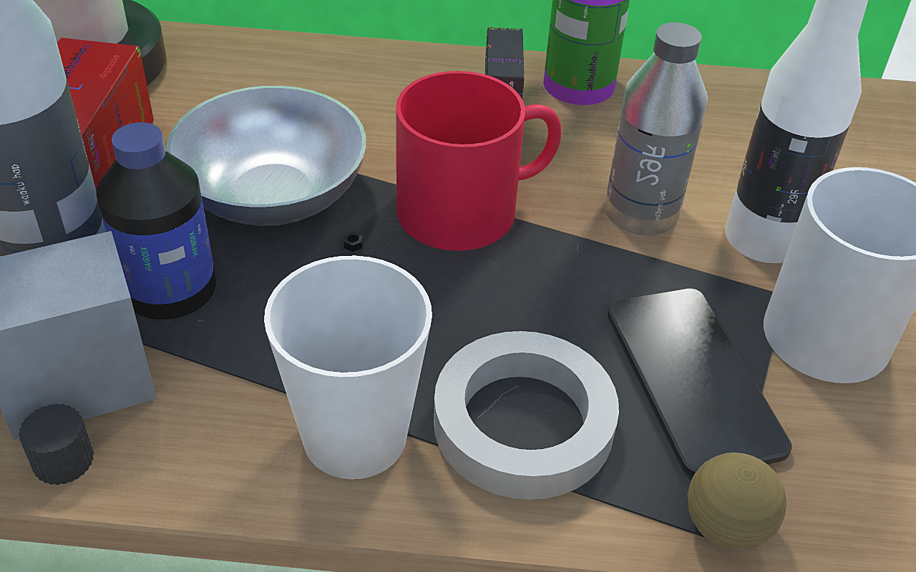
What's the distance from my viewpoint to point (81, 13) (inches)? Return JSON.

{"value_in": 33.6}

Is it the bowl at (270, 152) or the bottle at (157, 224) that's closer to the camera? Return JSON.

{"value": "bottle"}

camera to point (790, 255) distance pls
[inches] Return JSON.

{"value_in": 26.8}

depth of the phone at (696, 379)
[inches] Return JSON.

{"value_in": 27.0}

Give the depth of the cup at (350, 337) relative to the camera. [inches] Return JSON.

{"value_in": 25.2}

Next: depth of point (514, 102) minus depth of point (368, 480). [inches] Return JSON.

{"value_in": 4.9}

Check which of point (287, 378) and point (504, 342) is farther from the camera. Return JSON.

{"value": "point (504, 342)"}

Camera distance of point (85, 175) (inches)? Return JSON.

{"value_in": 27.1}

